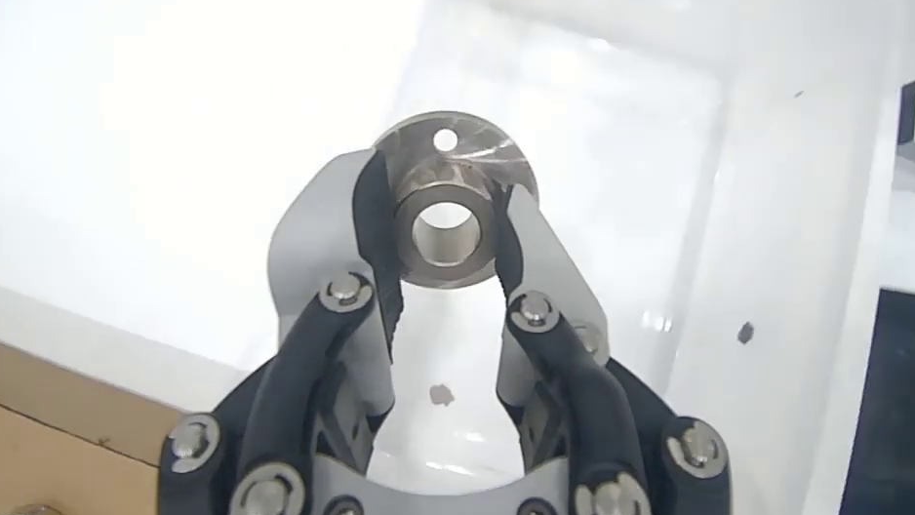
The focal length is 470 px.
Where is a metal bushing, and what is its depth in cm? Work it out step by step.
Position in the image: (441, 158)
Endpoints: (444, 111), (480, 281)
Size in the image = sqrt((480 - 444)^2 + (281 - 111)^2) = 174 px
Physical size: about 5.1 cm
Depth = focal length * physical size / size in the image = 470 * 5.1 / 174 = 13.8 cm
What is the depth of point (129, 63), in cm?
29.0
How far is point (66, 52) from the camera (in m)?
0.290
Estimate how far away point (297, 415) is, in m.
0.073
